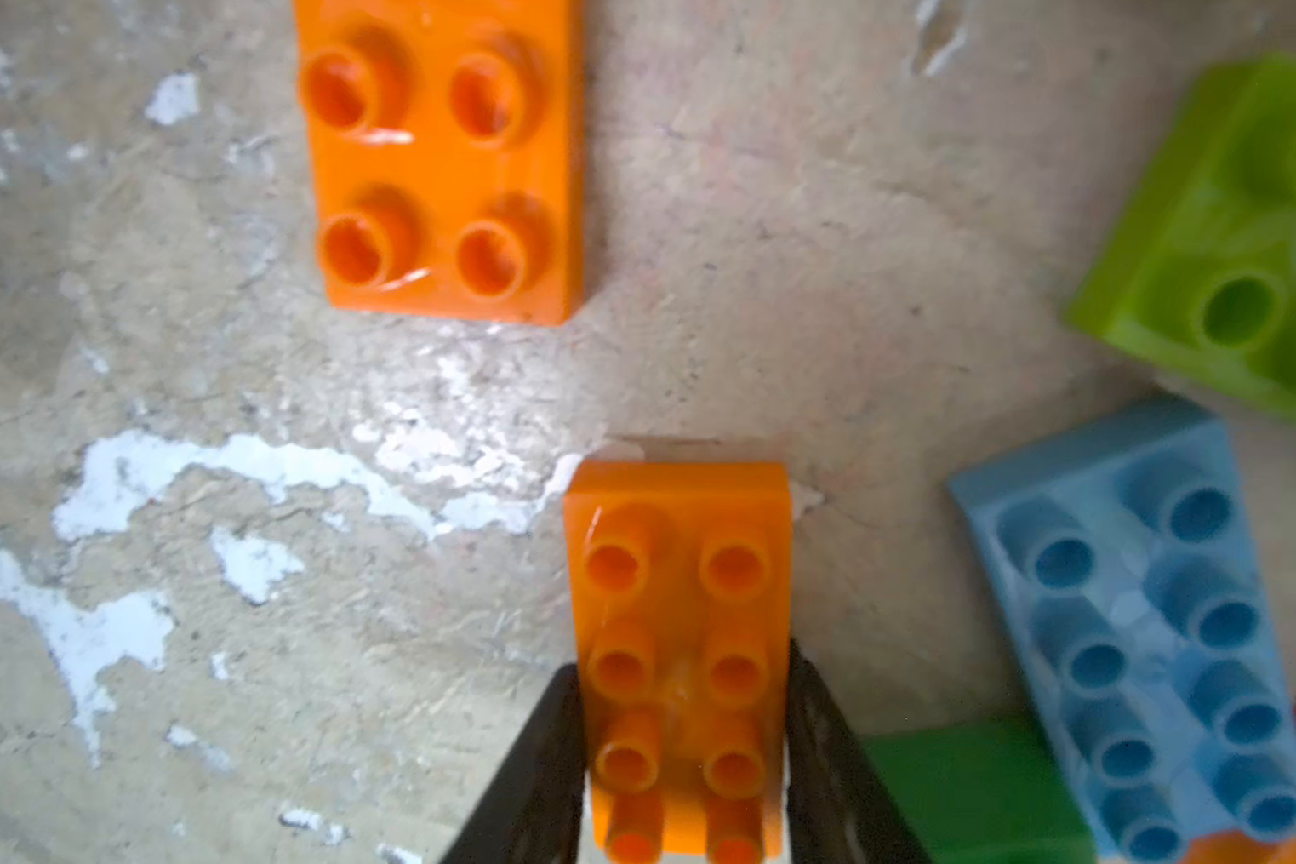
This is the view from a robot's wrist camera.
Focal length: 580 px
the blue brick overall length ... 0.06 m
